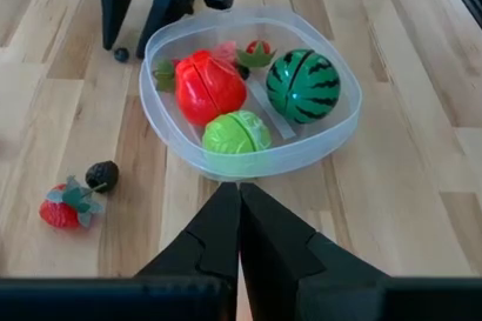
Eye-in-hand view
**What's smaller in real life, the dark bumpy berry or the light-green ball seen at (236, 133)?**
The dark bumpy berry

**Looking at the gripper camera image, is the red apple-like ball seen at (209, 87) wider than 0.03 meters? Yes or no?**
Yes

**Across the image, toward the dark bumpy berry, which way does the light-green ball seen at (236, 133) need to go? Left or right?**
Left

**To bring the red apple-like ball seen at (209, 87) to the dark bumpy berry, should the robot move it toward the left or the right side of the image?**
Left

**in the photo, does the striped dark-green melon have to go down or up to get to the light-green ball seen at (236, 133)?**
Down

